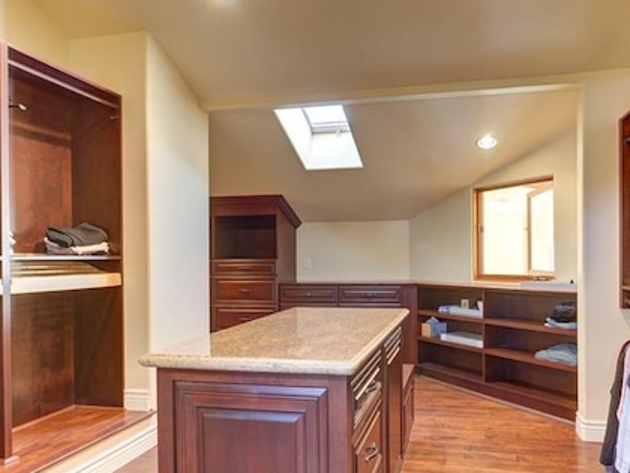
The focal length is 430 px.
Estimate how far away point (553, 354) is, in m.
3.252
